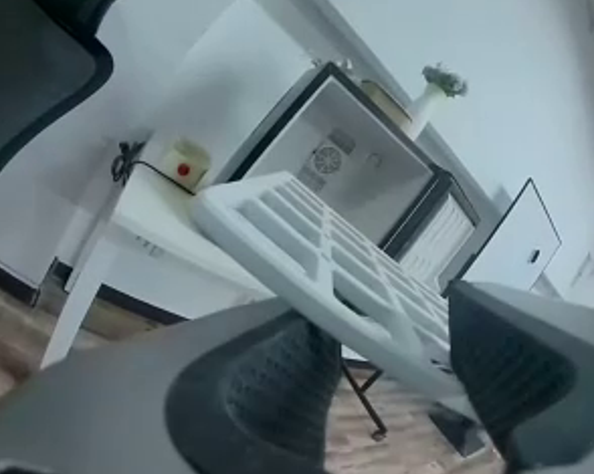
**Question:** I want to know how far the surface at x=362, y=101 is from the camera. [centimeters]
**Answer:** The surface at x=362, y=101 sits 59.8 cm from the camera.

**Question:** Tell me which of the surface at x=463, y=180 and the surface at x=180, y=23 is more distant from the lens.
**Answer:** As for the surface at x=463, y=180 and the surface at x=180, y=23, the farther away is the surface at x=463, y=180.

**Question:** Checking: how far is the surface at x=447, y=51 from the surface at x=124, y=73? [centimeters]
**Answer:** A straight line from the surface at x=447, y=51 to the surface at x=124, y=73 would be 116.5 cm long.

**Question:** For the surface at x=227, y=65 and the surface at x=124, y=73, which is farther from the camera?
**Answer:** Of the surface at x=227, y=65 and the surface at x=124, y=73, the more remote from the camera is the surface at x=227, y=65.

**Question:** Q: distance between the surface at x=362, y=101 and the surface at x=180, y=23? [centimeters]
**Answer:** Measured point to point, the surface at x=362, y=101 and the surface at x=180, y=23 are 55.4 cm apart.

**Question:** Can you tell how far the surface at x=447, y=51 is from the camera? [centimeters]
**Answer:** The surface at x=447, y=51 is at a depth of 97.2 cm.

